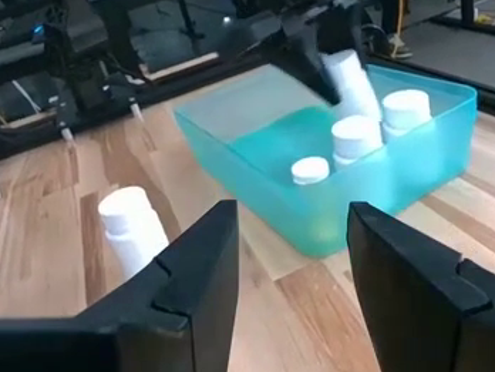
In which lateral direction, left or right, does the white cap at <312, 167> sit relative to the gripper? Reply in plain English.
Right, judging by the image.
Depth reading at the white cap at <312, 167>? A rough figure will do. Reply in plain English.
It's 33 cm away.
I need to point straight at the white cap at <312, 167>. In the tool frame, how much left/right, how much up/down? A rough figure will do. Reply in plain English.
Shift 3 cm right and 8 cm down.
